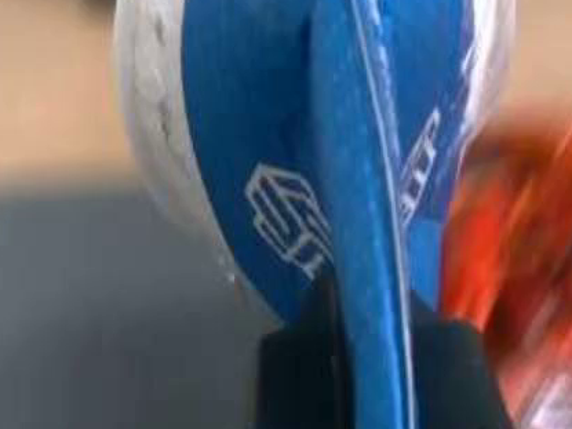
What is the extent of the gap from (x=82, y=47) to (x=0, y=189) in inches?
3.93

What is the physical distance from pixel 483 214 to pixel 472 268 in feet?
0.069

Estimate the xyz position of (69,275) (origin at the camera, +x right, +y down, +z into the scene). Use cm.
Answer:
(-7.3, 1.6, 22.8)

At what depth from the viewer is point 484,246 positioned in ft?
0.639

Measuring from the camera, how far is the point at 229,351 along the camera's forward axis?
0.687 ft

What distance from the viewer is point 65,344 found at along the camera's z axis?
208mm

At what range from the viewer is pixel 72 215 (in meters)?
0.250

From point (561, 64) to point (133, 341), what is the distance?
26.6 cm

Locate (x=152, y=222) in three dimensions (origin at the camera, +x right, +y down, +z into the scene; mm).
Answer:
(-50, 3, 250)

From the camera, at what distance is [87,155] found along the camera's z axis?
0.279m

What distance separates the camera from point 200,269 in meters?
0.233

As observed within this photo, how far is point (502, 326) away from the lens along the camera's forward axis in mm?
182

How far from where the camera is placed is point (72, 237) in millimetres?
241

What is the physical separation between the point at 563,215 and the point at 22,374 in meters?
0.170

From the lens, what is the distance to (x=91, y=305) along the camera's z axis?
22.0cm

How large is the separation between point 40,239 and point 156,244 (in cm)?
4.1

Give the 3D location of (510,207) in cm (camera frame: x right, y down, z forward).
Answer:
(7.2, -0.1, 21.4)

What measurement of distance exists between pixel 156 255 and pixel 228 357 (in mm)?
47
